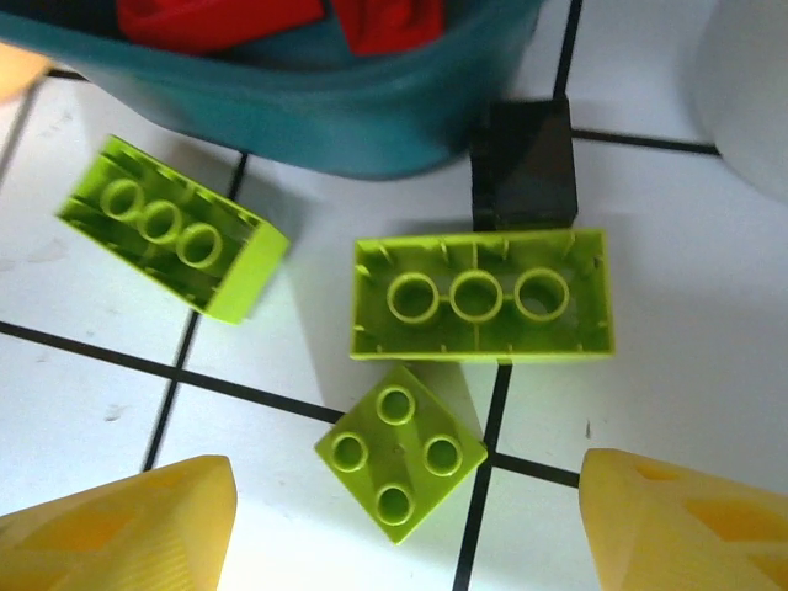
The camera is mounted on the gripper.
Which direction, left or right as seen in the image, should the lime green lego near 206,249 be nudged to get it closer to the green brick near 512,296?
Right.

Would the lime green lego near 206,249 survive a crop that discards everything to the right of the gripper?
Yes.

